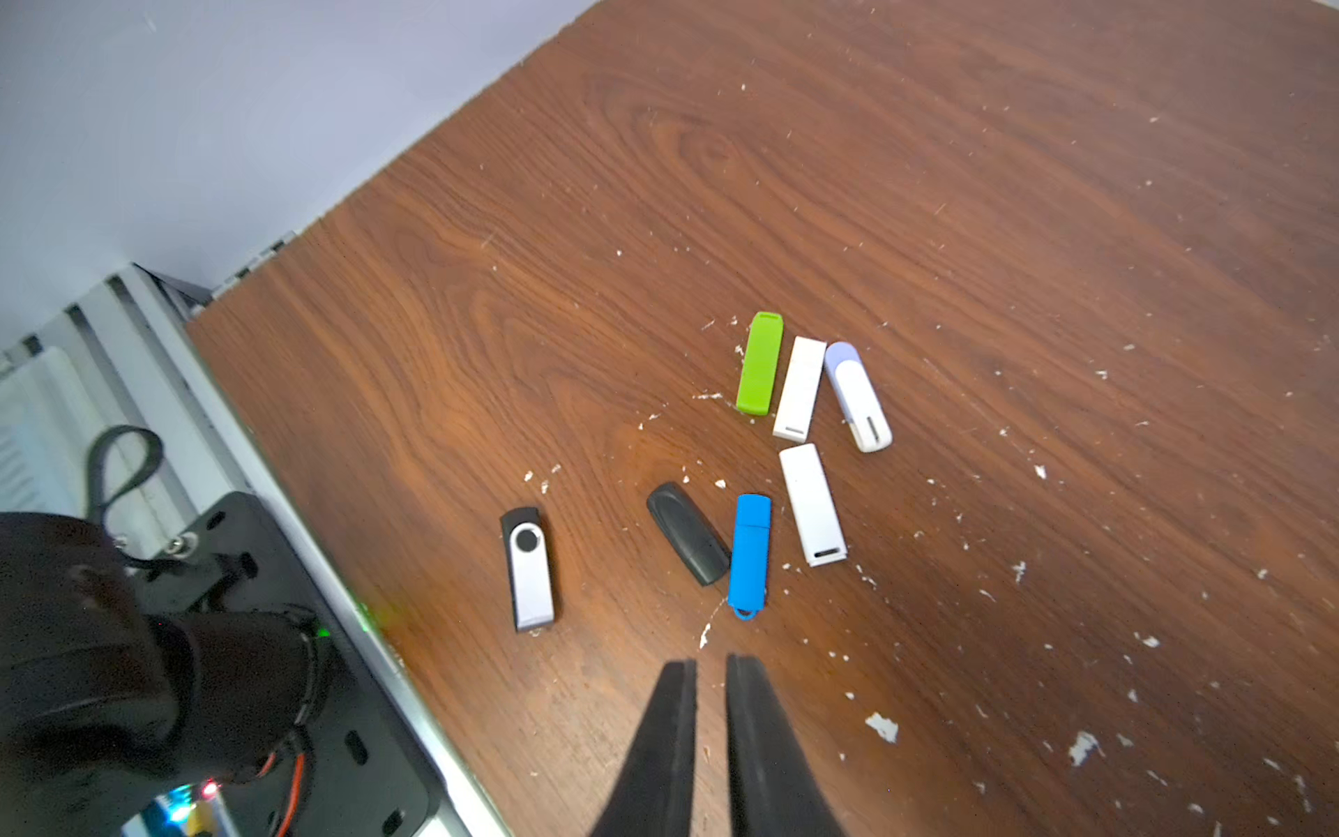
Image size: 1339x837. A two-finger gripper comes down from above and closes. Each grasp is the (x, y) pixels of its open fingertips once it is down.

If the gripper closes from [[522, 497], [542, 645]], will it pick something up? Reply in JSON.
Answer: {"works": true}

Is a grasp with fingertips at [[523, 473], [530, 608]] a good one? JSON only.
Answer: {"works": false, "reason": "finger_hits_object"}

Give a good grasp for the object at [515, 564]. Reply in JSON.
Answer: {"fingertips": [[493, 579], [570, 554]]}

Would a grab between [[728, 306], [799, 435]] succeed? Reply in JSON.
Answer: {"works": false, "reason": "blocked"}

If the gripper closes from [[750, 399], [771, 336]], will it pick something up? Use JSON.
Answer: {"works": false, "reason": "too_narrow"}

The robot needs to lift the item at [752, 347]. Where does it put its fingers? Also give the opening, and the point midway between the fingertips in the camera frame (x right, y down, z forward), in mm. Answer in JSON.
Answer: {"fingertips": [[743, 430], [773, 308]], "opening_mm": 77, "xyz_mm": [40, -30, 276]}

